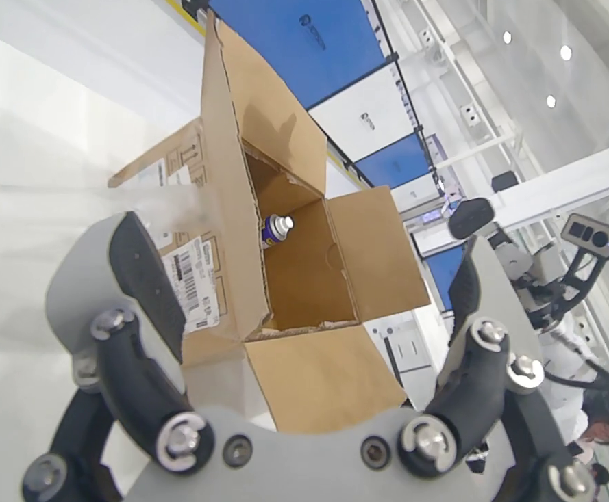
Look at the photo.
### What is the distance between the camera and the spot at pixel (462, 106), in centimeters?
562

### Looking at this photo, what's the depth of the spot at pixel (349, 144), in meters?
4.04

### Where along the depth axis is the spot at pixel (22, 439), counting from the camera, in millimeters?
256

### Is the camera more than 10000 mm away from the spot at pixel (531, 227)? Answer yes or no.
No.

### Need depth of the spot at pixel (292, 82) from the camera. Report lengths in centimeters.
291

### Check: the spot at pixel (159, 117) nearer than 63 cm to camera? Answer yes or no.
No.

